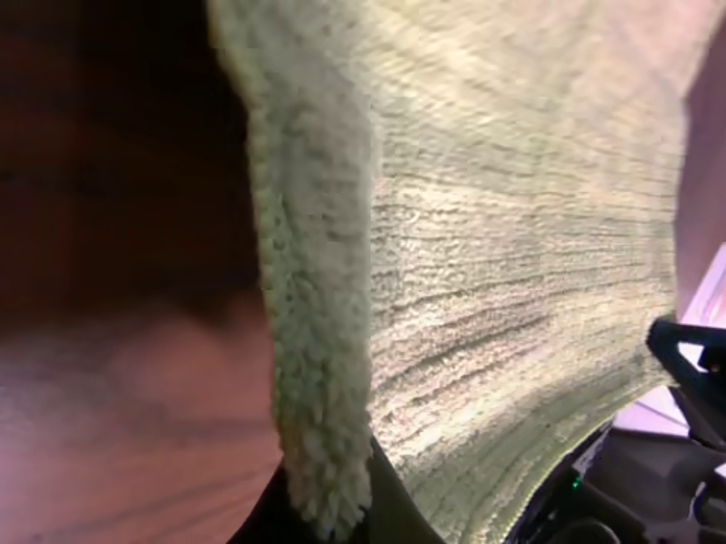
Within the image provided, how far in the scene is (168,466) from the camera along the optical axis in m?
0.120

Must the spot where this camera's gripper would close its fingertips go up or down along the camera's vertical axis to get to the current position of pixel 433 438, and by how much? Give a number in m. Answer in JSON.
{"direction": "down", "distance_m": 0.025}

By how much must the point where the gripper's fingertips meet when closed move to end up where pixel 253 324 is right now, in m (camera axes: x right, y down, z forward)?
(-0.019, -0.021, 0.026)

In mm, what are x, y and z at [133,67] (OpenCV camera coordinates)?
(-37, -33, 77)

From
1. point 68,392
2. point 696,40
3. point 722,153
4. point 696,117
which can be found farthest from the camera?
point 722,153

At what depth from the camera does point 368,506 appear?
64mm

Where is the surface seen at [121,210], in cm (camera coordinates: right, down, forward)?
(-4.3, -1.1, 8.5)

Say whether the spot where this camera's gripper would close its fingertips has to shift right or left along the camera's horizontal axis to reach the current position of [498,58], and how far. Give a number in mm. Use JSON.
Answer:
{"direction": "right", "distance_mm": 46}

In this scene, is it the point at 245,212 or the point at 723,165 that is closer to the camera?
the point at 245,212

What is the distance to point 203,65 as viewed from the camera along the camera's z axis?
0.280ft

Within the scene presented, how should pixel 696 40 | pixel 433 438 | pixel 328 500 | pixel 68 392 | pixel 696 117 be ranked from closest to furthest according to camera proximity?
pixel 328 500, pixel 68 392, pixel 433 438, pixel 696 40, pixel 696 117

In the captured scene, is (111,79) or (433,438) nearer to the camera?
(111,79)

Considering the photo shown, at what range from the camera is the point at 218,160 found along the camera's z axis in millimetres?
96

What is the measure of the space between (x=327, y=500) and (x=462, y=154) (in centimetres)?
10.6

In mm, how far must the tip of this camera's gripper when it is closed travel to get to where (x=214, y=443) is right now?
48

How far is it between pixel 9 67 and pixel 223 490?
12.0cm

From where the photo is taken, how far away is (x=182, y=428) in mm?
118

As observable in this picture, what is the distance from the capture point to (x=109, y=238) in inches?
3.37

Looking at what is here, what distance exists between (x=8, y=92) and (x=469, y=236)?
0.126m

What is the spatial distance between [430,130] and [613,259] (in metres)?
0.178

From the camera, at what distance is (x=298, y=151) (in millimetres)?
94

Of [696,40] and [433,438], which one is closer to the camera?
[433,438]

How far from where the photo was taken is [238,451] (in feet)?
0.452

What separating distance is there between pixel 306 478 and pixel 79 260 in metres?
0.054

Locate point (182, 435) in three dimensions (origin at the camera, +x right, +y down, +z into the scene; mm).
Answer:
(-45, 41, 119)

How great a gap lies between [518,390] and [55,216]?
0.194 metres

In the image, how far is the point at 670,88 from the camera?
26.1 cm
